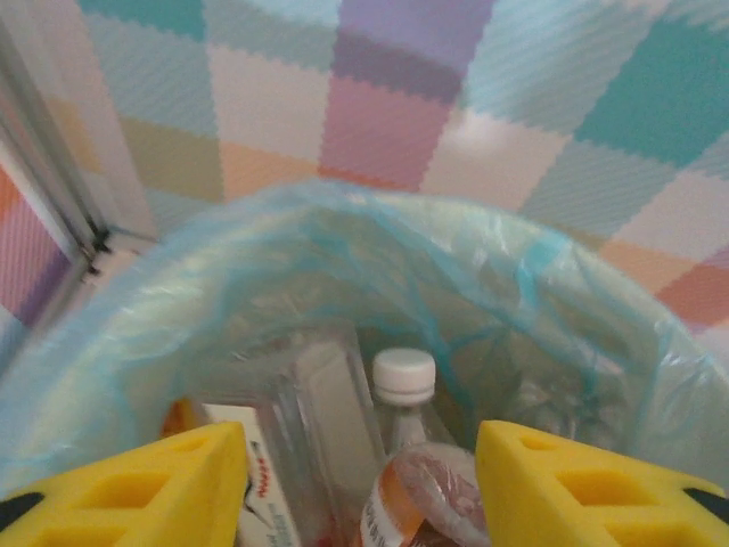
How much is the width of the white cap seen at (403, 375)? It measures about 3.1 cm.
Estimate how far from the lens the white cap seen at (403, 375) is. It's 22.3 cm away.
